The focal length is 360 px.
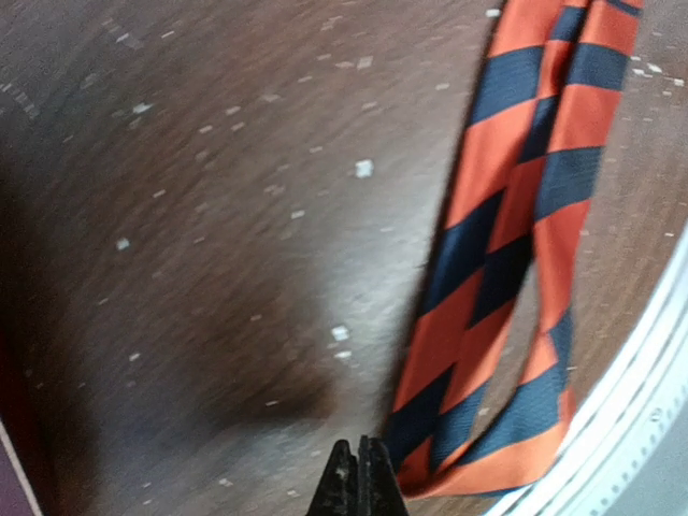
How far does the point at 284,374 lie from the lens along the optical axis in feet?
0.355

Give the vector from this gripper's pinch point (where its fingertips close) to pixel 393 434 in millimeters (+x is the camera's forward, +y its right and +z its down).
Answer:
(24, 13, 6)

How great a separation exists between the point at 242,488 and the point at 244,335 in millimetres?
61

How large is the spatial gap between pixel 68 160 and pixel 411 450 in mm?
147

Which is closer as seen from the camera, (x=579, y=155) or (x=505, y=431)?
(x=505, y=431)

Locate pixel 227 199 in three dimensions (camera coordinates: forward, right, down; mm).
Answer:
(96, -36, -19)

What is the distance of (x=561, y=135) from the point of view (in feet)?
0.353

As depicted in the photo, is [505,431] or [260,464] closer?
[505,431]

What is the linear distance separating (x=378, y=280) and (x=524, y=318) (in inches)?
2.48

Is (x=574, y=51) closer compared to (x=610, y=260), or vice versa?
(x=574, y=51)

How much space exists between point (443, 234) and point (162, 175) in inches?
3.45

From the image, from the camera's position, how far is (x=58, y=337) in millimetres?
88

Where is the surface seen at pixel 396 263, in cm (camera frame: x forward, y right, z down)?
(11.2, 1.3, -0.1)

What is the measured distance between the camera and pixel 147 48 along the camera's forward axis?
82mm

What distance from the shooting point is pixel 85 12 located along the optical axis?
0.240 ft

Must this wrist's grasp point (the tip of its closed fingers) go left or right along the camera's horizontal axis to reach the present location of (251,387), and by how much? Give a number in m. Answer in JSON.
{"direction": "left", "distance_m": 0.033}

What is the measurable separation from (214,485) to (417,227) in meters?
0.115

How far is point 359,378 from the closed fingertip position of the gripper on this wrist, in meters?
0.027

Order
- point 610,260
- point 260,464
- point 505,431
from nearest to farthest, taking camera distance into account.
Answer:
point 505,431
point 260,464
point 610,260

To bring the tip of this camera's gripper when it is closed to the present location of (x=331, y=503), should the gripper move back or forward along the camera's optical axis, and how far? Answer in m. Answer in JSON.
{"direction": "back", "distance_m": 0.031}

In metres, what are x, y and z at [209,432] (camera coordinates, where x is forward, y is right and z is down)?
(0.105, -0.048, 0.054)

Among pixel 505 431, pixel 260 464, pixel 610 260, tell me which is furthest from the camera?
pixel 610 260

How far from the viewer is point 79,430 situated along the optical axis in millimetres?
93

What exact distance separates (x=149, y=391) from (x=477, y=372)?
0.358 feet

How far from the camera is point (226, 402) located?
0.105m

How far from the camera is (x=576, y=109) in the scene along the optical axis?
109mm

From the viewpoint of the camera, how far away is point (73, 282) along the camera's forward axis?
0.286 feet
